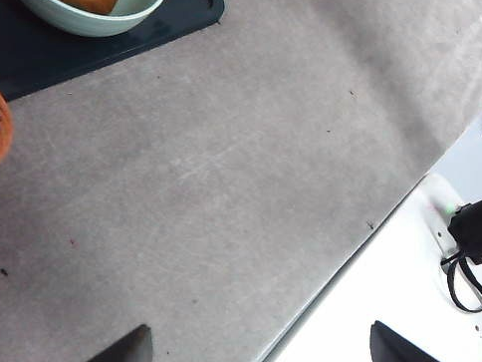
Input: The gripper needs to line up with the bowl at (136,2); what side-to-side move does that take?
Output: left by 10.1 cm
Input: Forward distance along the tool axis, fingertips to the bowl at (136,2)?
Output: about 29.5 cm
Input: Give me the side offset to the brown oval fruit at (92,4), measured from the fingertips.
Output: left by 12.4 cm
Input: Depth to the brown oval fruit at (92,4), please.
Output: about 32.9 cm
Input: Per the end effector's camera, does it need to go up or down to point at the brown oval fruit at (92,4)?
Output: up
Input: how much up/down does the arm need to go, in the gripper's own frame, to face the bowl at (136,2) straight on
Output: up by 11.1 cm
